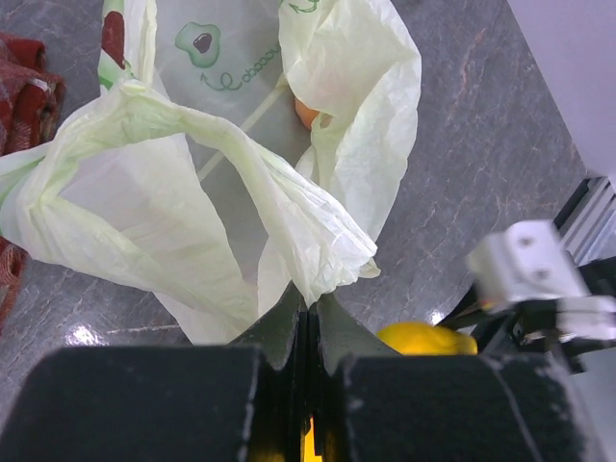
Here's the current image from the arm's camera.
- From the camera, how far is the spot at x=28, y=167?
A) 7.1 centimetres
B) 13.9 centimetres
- B
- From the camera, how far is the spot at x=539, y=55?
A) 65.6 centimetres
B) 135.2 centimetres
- A
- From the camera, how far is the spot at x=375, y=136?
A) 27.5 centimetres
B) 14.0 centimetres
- A
